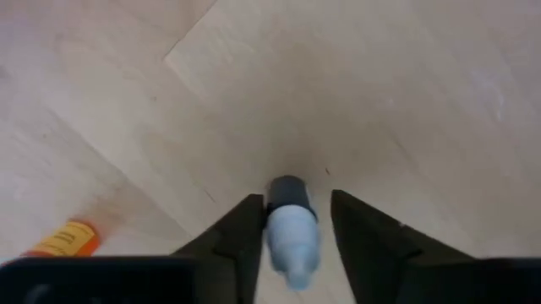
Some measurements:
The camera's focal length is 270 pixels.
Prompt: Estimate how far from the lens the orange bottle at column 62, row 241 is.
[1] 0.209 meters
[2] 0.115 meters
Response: [2] 0.115 meters

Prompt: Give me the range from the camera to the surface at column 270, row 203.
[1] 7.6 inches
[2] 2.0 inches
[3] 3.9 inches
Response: [3] 3.9 inches

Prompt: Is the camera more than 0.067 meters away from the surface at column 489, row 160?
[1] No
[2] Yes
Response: [2] Yes

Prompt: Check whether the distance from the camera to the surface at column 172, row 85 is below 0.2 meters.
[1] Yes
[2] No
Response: [1] Yes

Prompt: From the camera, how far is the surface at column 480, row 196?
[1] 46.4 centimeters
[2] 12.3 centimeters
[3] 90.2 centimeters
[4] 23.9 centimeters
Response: [2] 12.3 centimeters

